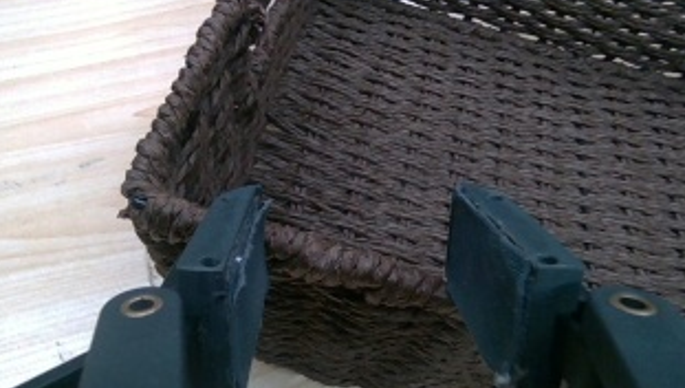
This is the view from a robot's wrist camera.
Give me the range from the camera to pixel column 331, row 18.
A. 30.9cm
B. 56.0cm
A.
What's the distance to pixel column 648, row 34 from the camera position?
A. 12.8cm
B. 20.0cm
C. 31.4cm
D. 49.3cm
C.
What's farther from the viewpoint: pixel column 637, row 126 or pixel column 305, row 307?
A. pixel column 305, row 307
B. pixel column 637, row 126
B.
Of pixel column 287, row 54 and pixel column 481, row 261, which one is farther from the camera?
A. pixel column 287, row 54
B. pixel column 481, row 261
A.
